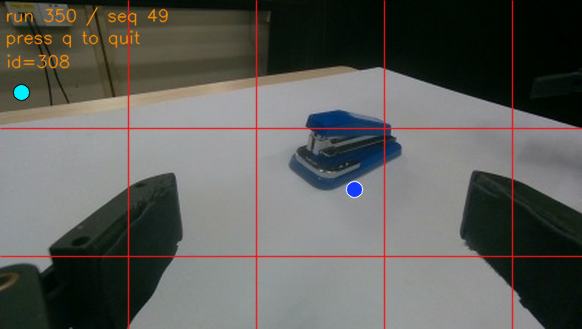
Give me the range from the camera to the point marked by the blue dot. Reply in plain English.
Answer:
From where the picture was taken, the point marked by the blue dot is about 0.281m away.
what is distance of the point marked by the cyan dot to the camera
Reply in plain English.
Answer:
The depth of the point marked by the cyan dot is 1.112m.
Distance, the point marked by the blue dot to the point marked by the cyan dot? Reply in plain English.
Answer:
The direct distance between the point marked by the blue dot and the point marked by the cyan dot works out to 1.391m.
